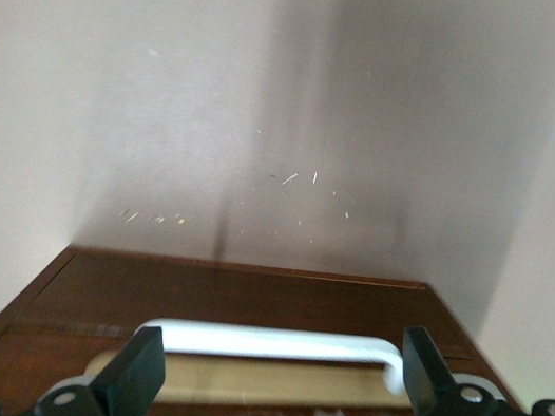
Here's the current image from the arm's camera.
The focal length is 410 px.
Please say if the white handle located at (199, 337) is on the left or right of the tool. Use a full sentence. The lateral correction needed for the white handle located at (199, 337) is to the left.
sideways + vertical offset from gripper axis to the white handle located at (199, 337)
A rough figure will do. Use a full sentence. The alignment correction needed for the white handle located at (199, 337) in gripper coordinates is 6 cm to the left and 3 cm down.
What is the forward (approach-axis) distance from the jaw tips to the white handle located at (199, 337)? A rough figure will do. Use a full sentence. The axial distance from the jaws to the white handle located at (199, 337) is 8 cm.
